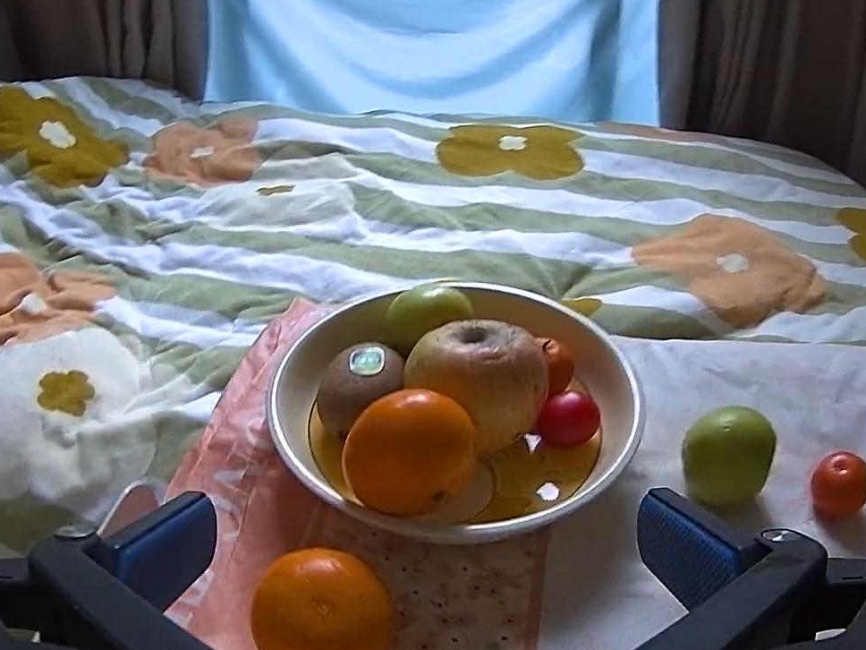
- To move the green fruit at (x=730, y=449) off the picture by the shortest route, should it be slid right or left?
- right
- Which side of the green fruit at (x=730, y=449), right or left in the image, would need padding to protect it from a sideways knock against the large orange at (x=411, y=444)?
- left
